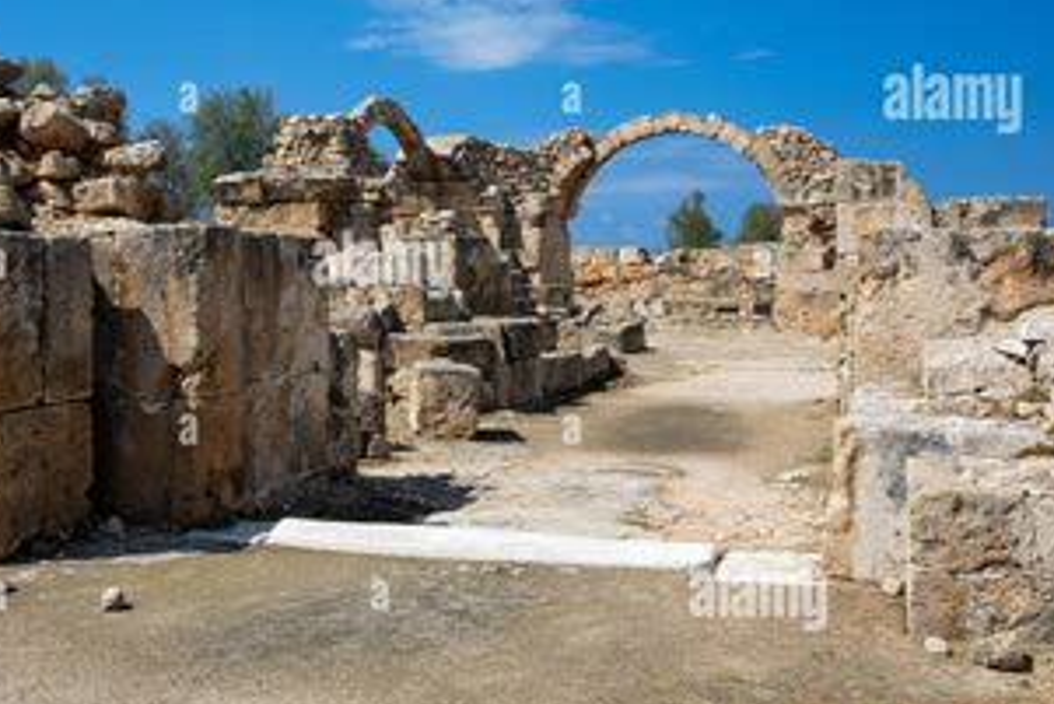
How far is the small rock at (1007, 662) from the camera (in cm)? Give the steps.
Opposite edges: (980, 661), (1034, 661)
True size: about 15.8 cm
Size in the image = 1034 - 980 = 54 px
Focal length: about 1320 px
Depth = focal length * true size / size in the image = 1320 * 15.8 / 54 = 386.2 cm
